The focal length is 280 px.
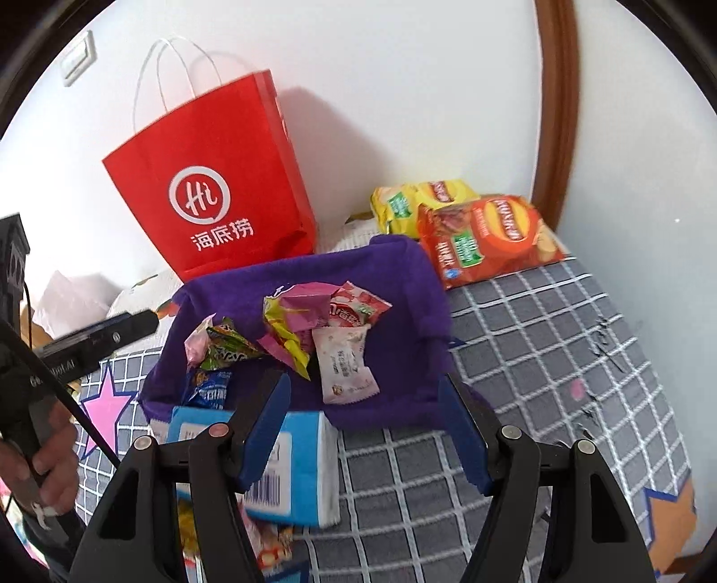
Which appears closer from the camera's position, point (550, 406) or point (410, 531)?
point (410, 531)

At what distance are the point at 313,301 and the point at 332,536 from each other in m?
0.208

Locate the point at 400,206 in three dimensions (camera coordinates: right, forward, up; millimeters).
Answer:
(51, 365, 137)

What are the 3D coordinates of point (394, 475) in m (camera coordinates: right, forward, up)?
(0.026, 0.202, -0.145)

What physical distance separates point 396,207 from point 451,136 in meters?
0.187

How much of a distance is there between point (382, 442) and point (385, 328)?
12.1 centimetres

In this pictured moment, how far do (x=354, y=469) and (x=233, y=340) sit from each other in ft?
0.573

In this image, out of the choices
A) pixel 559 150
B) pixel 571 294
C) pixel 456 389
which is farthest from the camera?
pixel 559 150

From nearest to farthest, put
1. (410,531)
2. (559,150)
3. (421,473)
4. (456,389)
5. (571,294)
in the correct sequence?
(456,389), (410,531), (421,473), (571,294), (559,150)

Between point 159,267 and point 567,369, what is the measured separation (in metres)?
0.700

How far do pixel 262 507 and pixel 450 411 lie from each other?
0.513ft

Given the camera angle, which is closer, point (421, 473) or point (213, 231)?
point (421, 473)

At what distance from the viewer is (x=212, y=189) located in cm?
27.0

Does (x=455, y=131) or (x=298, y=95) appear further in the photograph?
(x=455, y=131)

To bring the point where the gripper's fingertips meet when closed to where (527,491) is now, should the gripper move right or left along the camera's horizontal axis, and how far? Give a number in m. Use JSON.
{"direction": "right", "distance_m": 0.039}

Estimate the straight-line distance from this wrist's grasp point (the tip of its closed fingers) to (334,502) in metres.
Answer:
0.128

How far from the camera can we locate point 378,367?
0.268 metres

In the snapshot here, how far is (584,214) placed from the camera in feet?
1.282

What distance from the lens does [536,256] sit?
30.4 centimetres

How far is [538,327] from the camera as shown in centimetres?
26.7

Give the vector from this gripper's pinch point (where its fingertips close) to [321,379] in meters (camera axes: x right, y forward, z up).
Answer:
(-0.041, 0.119, -0.032)

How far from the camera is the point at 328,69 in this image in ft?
0.930

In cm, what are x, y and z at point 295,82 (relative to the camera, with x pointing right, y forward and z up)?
(-9.7, 28.9, 31.8)

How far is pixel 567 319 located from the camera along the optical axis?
265mm

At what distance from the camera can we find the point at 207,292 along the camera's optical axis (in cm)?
35.8

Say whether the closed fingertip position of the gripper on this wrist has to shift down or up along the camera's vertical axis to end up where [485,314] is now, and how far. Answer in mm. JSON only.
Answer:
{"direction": "up", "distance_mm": 26}

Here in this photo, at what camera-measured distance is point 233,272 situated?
355 millimetres
